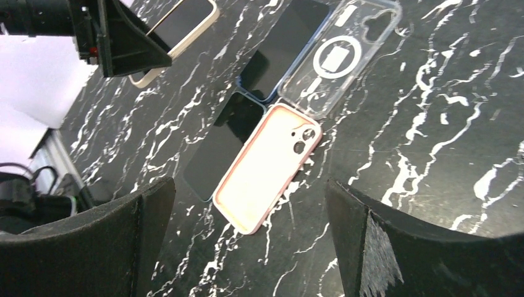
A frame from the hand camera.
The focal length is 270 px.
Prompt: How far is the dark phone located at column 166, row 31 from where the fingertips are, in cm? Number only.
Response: 28.7

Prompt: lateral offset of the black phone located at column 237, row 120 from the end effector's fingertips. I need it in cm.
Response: left by 2.3

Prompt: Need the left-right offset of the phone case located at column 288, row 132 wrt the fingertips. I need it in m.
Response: right by 0.040

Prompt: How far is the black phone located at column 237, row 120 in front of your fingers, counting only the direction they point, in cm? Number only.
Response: 17.7

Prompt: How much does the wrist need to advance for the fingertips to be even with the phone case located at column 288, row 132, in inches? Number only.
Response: 5.4

